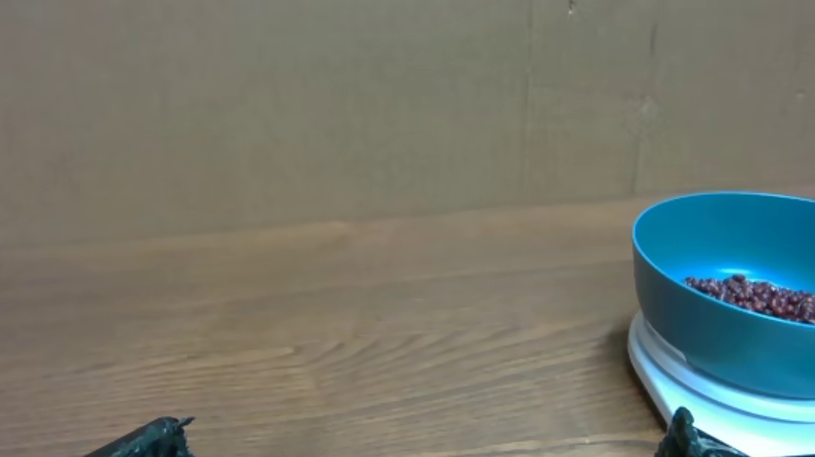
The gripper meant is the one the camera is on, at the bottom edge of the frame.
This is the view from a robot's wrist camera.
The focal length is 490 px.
depth of the round deep teal-blue bowl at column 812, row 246 ... 33.9 centimetres.
the round deep teal-blue bowl horizontal offset from tool tip ... Right: 26.7 centimetres.
